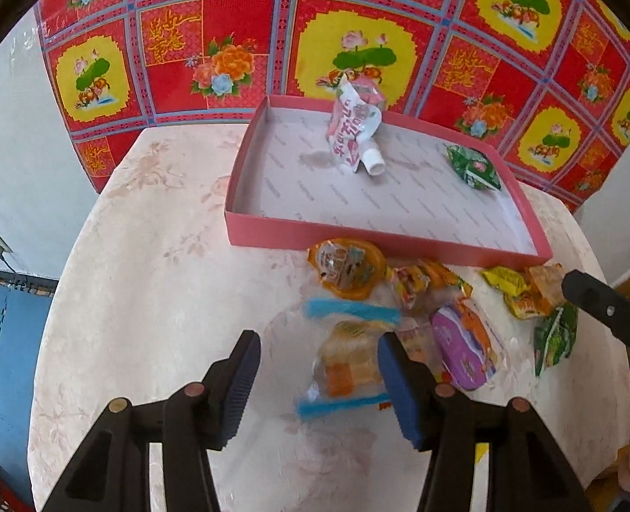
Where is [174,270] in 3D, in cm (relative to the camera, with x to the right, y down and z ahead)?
(-9.1, 0.9, 15.9)

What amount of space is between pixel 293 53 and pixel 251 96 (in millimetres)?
64

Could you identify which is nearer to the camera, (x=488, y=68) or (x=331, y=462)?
(x=331, y=462)

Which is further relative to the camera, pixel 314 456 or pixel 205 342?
pixel 205 342

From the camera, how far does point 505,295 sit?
18.0 centimetres

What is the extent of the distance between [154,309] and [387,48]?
0.945 feet

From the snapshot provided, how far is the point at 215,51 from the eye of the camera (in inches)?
7.48

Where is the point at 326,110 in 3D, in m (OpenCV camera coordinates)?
(0.012, -0.152, 0.255)

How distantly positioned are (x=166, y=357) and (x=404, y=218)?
197mm

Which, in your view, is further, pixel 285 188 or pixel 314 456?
pixel 285 188

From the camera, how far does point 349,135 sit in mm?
202

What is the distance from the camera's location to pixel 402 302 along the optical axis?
14.2 centimetres

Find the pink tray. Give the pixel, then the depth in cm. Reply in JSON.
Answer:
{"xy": [386, 235], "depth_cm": 15.8}

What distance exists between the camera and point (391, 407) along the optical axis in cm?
13.1

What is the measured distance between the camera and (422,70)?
0.211 meters

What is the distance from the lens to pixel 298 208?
199 millimetres

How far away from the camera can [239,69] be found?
0.211m

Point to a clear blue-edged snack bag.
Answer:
(348, 355)

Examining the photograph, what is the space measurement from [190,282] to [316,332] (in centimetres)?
8.4
